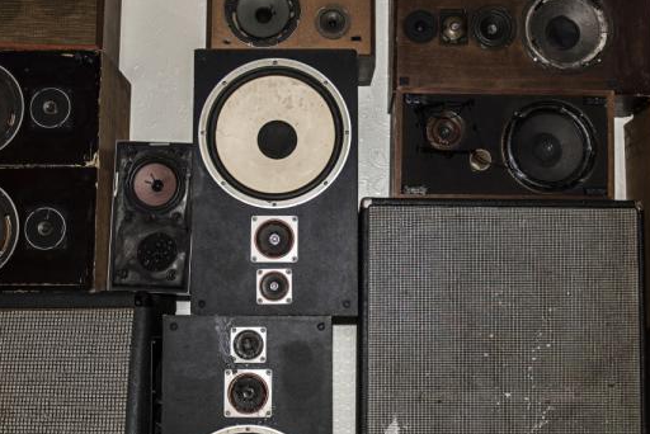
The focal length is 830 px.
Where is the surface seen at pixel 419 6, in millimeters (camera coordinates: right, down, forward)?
(286, -633, 2546)

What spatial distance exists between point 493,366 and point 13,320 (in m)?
1.28

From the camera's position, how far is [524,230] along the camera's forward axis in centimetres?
225

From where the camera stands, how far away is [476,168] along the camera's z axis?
240 cm

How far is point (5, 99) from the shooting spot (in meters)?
2.49

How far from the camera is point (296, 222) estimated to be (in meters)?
2.30

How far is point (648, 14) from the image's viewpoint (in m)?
2.54

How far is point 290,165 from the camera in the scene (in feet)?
7.64

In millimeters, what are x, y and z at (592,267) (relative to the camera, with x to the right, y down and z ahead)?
(722, 136, 2232)

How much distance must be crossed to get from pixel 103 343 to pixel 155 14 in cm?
137

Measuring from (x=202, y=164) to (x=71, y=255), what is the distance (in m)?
0.46

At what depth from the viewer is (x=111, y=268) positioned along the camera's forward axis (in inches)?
92.9

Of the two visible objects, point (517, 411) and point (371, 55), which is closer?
point (517, 411)

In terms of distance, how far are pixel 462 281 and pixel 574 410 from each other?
453 mm

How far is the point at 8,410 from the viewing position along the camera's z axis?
213 cm

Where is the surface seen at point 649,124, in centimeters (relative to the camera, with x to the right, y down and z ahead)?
(97, -28, 250)

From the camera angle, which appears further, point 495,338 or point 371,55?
point 371,55

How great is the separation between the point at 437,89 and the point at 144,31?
117cm

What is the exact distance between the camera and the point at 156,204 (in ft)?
7.84

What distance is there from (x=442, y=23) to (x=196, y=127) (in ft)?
2.66
